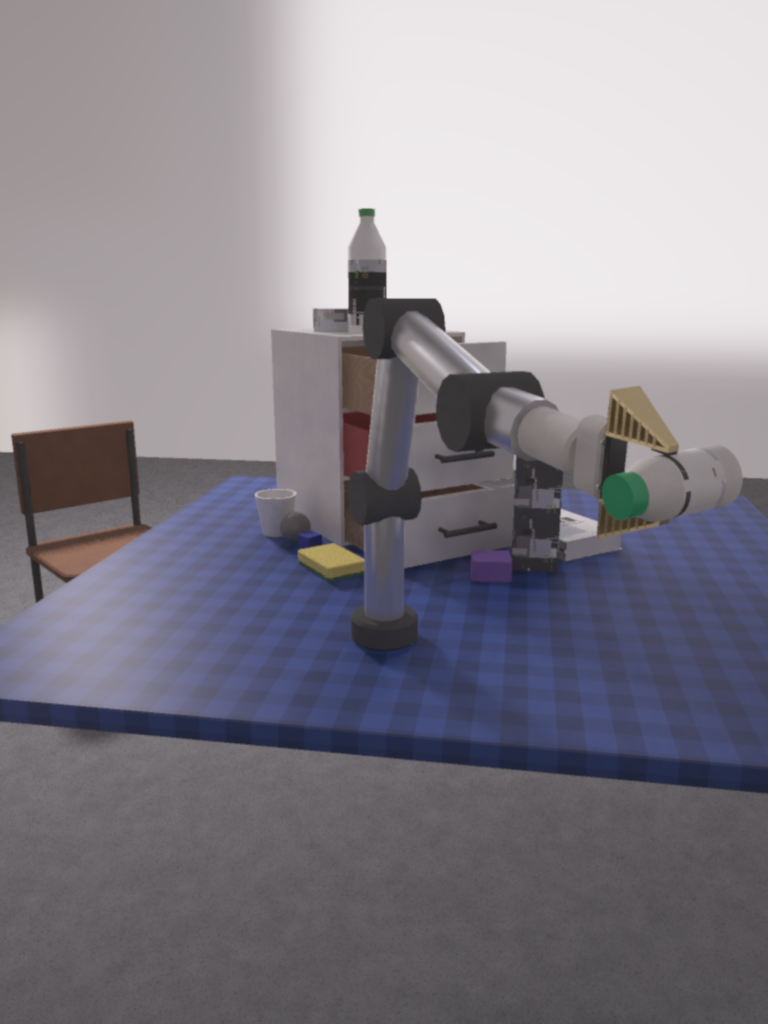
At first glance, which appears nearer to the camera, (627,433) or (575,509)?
(627,433)

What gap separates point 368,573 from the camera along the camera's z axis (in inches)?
40.96

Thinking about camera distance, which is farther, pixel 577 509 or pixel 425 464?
pixel 577 509

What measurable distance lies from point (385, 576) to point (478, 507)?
1.270 ft

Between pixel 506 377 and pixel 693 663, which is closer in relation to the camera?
pixel 506 377

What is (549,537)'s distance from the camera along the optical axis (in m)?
1.31

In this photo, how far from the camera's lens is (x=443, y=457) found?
1.29 metres

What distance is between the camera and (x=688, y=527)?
5.158ft

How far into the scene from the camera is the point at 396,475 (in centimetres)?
98.8

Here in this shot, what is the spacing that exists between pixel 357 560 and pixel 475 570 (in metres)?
0.19

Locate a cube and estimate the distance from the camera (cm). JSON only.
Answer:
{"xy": [309, 540], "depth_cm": 141.2}

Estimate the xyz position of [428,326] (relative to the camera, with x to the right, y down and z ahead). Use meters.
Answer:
(0.047, -0.194, 0.846)

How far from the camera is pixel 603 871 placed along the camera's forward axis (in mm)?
1895

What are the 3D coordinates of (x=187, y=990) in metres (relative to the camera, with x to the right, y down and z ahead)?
(-0.383, 0.932, 1.576)

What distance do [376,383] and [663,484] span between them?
1.591 ft

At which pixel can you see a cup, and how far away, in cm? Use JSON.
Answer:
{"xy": [274, 509], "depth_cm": 149.4}

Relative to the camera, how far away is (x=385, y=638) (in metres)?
1.03

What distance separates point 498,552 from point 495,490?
0.12 metres

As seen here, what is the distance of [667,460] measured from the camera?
1.730 feet
